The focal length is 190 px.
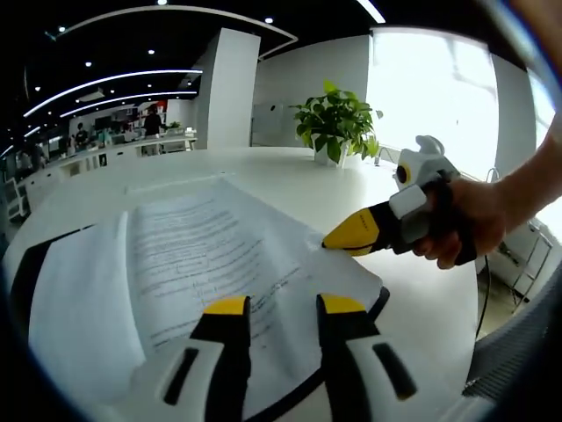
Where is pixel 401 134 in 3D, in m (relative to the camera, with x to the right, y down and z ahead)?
(1.430, -0.924, 1.770)

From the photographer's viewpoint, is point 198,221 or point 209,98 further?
point 209,98

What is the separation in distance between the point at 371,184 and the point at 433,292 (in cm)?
44.9

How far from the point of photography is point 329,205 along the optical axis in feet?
1.11

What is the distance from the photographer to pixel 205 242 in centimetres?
18.1

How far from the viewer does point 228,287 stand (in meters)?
0.13

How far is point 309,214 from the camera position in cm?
29.6

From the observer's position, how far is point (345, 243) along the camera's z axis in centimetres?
14.8

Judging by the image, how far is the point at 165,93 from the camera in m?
4.57

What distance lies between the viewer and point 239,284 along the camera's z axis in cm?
13.7

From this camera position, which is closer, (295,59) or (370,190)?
(370,190)

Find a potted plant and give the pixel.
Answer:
[338,123]

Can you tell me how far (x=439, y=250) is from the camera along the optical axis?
0.436 feet

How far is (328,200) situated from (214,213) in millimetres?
219

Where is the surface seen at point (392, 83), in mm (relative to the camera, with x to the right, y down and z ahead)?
(1379, -1629, 1625)

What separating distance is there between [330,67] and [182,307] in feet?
10.41

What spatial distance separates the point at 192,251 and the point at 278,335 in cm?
11.6

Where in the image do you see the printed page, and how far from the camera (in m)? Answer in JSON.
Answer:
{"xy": [220, 247], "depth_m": 0.178}
